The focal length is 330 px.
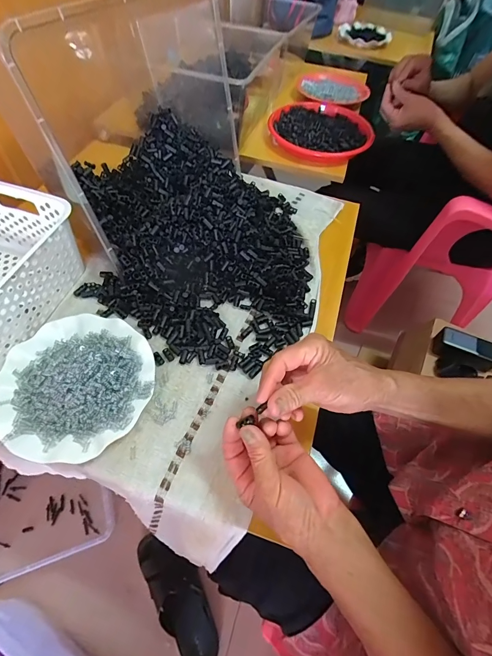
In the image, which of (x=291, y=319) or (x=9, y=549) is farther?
(x=9, y=549)

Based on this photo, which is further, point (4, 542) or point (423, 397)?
point (4, 542)

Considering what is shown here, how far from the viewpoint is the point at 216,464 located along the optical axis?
37.8cm

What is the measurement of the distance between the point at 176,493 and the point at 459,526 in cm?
27.6

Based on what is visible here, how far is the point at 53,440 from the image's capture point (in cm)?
36.3

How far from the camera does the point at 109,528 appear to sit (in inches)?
24.82

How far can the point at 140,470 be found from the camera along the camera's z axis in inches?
14.48

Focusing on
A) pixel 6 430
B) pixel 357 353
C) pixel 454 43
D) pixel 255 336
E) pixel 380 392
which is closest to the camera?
pixel 380 392

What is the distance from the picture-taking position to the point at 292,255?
54.7 cm

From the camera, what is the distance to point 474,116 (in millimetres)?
666

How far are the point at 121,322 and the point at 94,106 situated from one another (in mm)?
598

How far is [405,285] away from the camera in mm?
1142

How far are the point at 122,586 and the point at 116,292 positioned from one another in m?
0.65

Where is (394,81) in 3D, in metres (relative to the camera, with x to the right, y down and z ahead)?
(0.325, -0.539, 0.718)

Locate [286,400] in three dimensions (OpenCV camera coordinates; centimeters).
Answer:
(3.8, 6.9, 31.0)

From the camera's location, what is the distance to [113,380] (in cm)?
38.9

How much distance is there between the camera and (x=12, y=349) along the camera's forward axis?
1.328 ft

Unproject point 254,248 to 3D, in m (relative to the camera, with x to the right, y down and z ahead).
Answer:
(0.013, -0.125, 0.515)

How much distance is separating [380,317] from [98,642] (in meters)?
1.20

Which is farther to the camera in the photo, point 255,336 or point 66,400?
point 255,336

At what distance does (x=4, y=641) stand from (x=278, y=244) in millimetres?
707

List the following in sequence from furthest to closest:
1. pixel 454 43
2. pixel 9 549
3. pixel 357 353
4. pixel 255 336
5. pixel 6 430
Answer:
pixel 454 43, pixel 357 353, pixel 9 549, pixel 255 336, pixel 6 430

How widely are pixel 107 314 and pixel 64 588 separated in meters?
0.62
